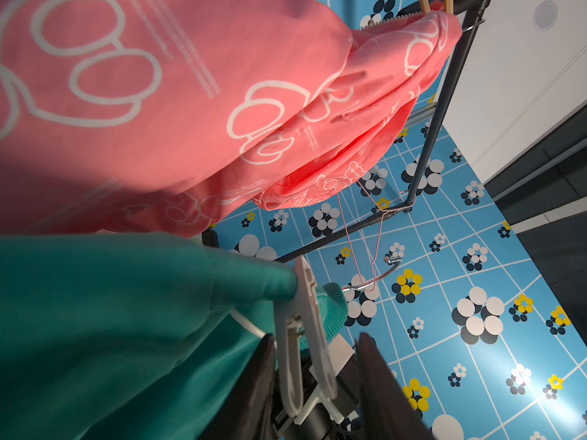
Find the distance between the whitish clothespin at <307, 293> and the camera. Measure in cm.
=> 10.9 cm.
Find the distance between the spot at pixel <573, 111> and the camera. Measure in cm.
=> 141.5 cm.
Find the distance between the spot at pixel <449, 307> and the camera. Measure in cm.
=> 69.8 cm.
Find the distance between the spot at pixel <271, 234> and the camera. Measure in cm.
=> 91.3 cm.
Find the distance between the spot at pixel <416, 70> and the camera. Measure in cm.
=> 16.9 cm.
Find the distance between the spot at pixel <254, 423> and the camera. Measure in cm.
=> 7.0 cm.
